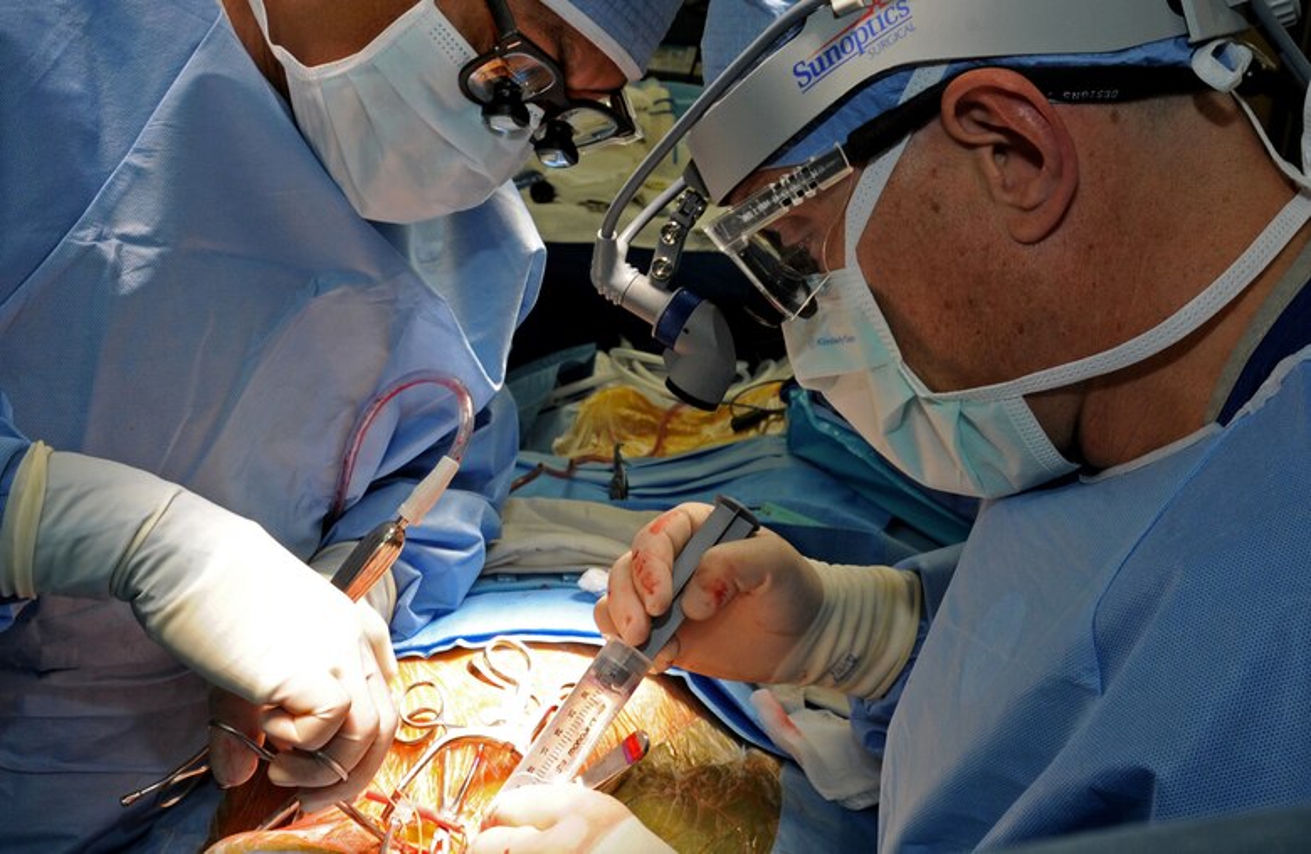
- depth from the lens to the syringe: 35.6 inches
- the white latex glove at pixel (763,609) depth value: 37.5 inches
